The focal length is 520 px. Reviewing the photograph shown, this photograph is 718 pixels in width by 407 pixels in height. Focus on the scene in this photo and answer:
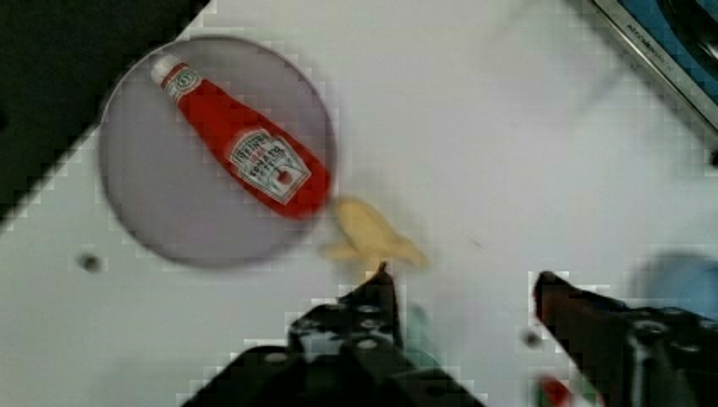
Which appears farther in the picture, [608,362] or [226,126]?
[226,126]

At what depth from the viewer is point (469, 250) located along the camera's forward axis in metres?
0.574

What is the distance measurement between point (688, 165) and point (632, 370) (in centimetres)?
55.6

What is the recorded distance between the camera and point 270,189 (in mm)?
517

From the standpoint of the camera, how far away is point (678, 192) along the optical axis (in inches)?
22.92

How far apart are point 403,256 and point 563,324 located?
41.3 centimetres

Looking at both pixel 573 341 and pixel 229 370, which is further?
pixel 573 341

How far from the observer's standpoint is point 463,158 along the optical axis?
574 millimetres

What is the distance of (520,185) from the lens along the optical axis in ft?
1.887

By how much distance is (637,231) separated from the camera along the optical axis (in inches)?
22.86

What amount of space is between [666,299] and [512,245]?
0.592ft

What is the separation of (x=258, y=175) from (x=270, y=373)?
432 mm

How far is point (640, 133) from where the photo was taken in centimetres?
57.9

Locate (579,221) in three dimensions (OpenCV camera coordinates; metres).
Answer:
(0.235, 0.026, 0.578)

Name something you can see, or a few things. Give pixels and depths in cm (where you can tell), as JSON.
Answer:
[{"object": "grey plate", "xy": [151, 211]}, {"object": "white bench", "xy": [507, 144], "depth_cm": 57.4}, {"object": "ketchup bottle", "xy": [241, 148], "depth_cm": 51.4}]

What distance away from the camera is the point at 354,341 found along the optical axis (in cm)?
10.9

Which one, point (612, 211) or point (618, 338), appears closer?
point (618, 338)

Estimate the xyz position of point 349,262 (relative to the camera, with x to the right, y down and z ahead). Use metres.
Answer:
(-0.019, 0.069, 0.560)
